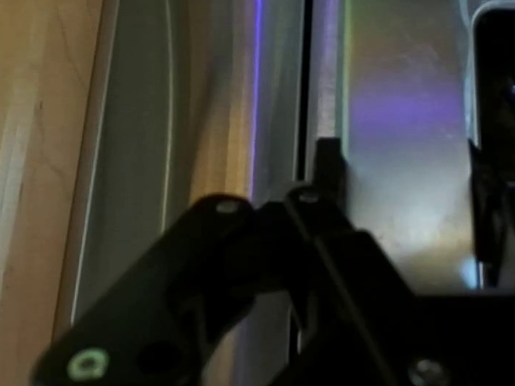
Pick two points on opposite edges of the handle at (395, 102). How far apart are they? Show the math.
Actual size ≈ 3.9 cm
Endpoints: (335, 106), (463, 98)
Apparent size = √((463 − 335)² + (106 − 98)²) = 128 px
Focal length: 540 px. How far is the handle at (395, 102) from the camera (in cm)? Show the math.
Distance = focal length × actual size / apparent size = 540 × 3.9 / 128 = 16.5 cm
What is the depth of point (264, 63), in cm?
20.0
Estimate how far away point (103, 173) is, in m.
0.199
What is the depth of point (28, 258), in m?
0.262
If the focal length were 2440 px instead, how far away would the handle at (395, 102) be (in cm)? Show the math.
Distance = focal length × actual size / apparent size = 2440 × 3.9 / 128 = 74.3 cm
